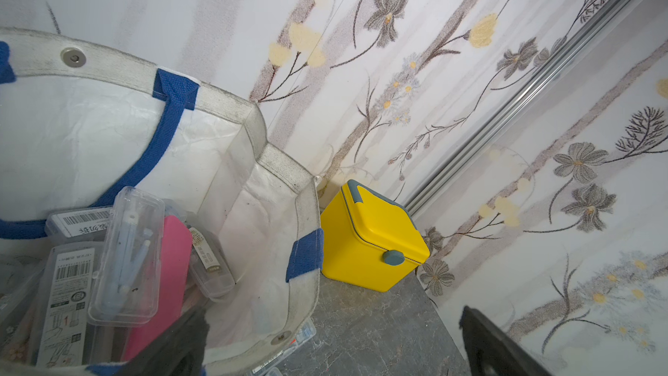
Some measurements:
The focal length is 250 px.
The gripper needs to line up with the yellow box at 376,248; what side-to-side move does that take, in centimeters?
8.3 right
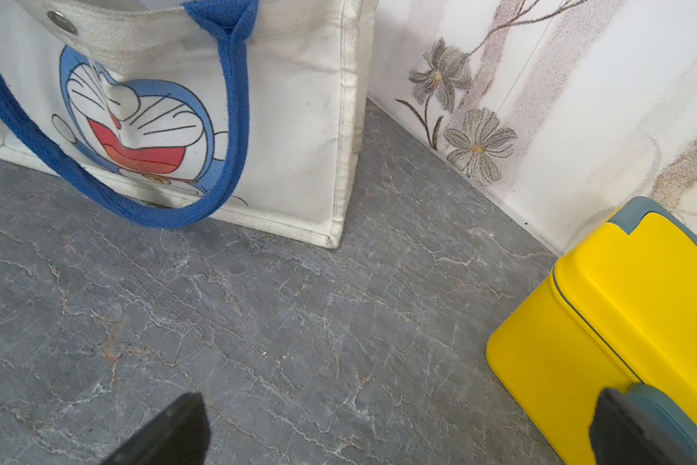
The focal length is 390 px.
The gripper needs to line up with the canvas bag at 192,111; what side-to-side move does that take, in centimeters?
13.3 left
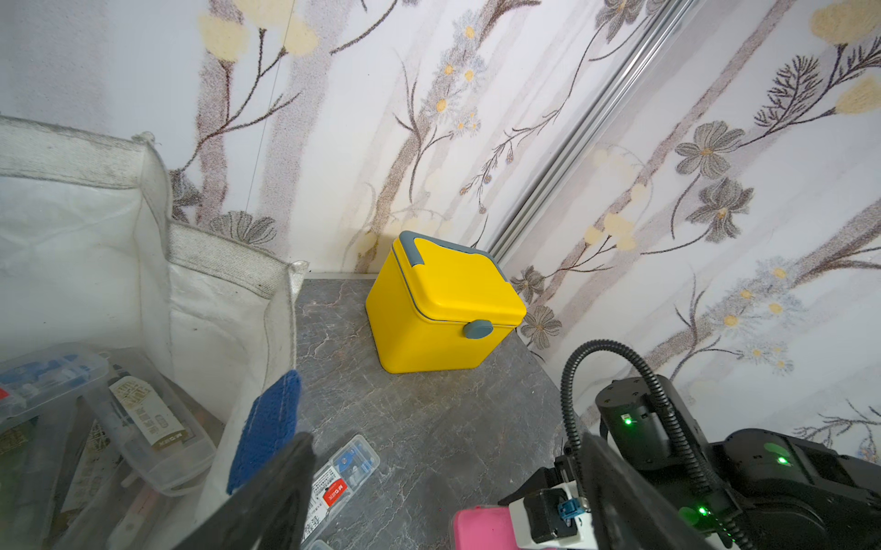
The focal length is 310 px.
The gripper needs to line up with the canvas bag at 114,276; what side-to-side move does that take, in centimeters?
23.8 left
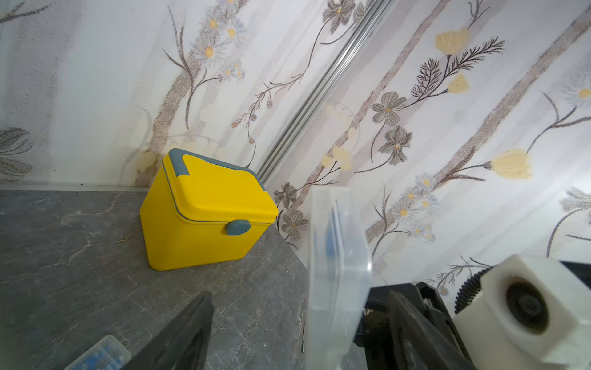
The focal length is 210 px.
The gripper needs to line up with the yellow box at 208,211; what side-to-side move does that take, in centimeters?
14.2 left
